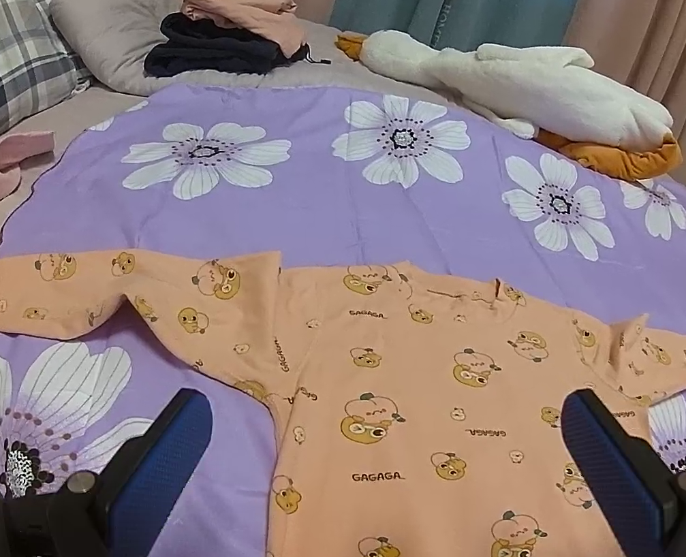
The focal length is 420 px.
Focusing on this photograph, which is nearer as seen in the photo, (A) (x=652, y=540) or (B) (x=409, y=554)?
(A) (x=652, y=540)

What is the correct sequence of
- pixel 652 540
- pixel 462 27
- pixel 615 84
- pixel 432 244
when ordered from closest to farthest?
1. pixel 652 540
2. pixel 432 244
3. pixel 615 84
4. pixel 462 27

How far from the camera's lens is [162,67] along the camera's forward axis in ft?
2.261

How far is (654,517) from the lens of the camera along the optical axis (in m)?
0.052

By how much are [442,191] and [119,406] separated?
1.694 ft

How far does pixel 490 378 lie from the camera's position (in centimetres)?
34.7

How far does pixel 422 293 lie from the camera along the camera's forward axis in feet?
1.368

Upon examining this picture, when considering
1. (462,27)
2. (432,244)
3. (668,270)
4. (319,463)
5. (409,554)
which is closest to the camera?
(409,554)

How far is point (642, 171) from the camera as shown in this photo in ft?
2.259

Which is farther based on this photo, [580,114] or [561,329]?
[580,114]

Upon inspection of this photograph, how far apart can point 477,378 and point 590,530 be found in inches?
6.57

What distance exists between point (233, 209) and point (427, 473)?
358 millimetres

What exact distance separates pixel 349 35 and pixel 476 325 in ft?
3.208

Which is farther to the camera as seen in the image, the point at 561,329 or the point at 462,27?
the point at 462,27

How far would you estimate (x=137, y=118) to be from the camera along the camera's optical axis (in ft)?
1.985

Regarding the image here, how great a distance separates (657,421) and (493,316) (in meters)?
0.223

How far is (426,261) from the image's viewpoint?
0.469 m

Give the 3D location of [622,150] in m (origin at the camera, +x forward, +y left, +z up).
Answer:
(0.709, -0.584, 0.273)

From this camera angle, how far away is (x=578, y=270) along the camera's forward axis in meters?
0.534

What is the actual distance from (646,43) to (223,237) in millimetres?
1708

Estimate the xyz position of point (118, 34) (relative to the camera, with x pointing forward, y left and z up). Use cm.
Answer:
(68.0, 49.2, 50.5)

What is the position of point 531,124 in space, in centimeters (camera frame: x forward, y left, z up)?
(76.9, -38.8, 32.4)

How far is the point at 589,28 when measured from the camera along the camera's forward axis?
112.8cm
